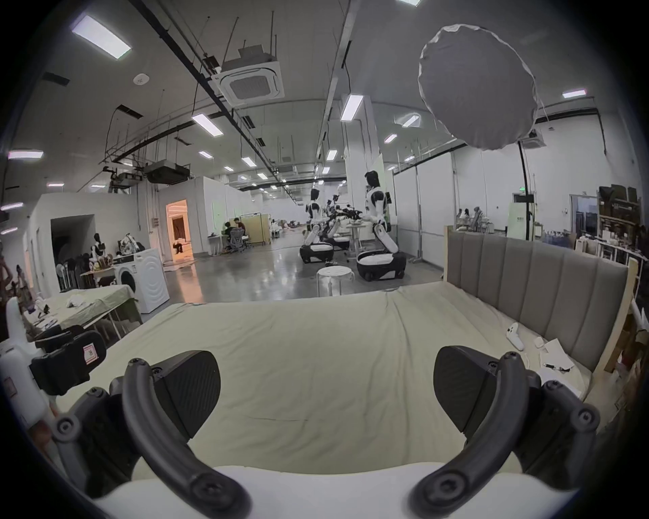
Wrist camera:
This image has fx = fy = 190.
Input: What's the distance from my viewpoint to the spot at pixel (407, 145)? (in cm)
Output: About 822.2 cm
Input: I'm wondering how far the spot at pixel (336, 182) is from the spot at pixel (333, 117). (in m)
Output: About 2.927 m
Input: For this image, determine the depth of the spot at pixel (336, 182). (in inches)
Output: About 322.1 in
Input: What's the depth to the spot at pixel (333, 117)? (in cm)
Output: About 590.4 cm
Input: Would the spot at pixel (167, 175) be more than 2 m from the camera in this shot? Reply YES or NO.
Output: YES
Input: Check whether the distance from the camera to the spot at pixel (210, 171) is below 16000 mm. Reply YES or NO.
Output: YES
